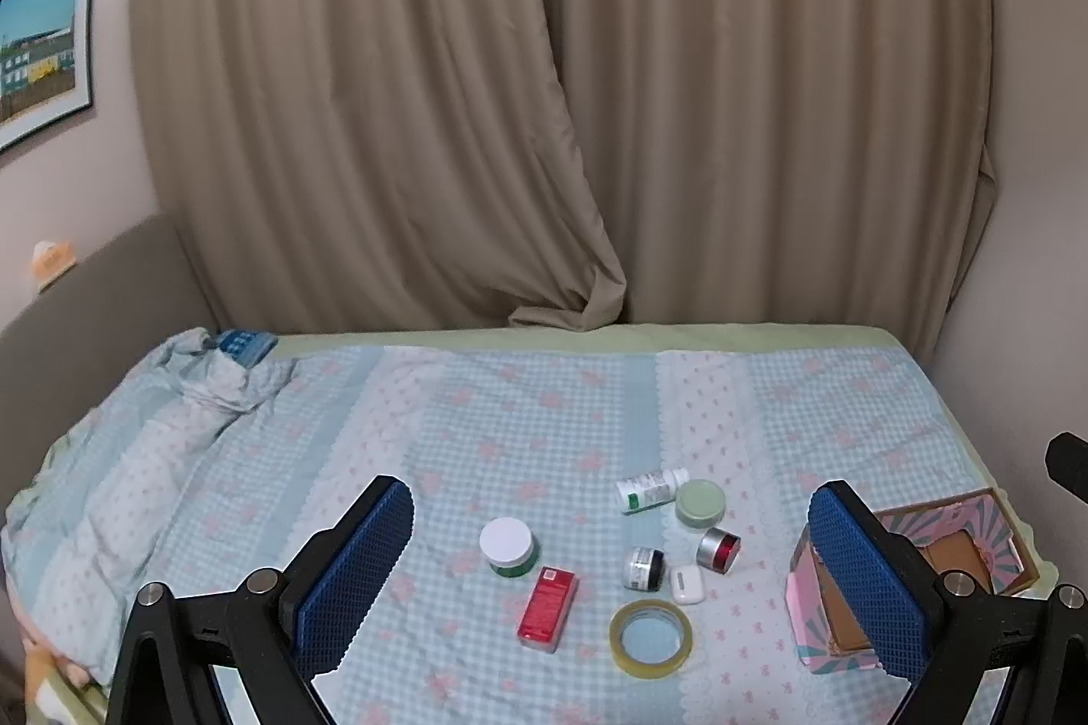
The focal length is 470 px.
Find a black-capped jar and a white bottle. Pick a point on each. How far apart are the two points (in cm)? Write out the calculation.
Black-capped jar: at (644, 567), depth ≈ 53.6 cm
White bottle: at (651, 489), depth ≈ 64.9 cm
Difference across the image ≈ 7.1 cm
Depth difference = 64.9 − 53.6 = 11.3 cm
Distance = √(difference across the image² + depth difference²) = √(7.1² + 11.3²) = 13.3 cm
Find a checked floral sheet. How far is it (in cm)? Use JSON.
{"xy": [537, 416], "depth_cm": 84.4}
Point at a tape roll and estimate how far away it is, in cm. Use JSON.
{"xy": [651, 640], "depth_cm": 49.0}
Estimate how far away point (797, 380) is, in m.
0.872
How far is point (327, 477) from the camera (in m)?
0.721
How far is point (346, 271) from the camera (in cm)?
104.6
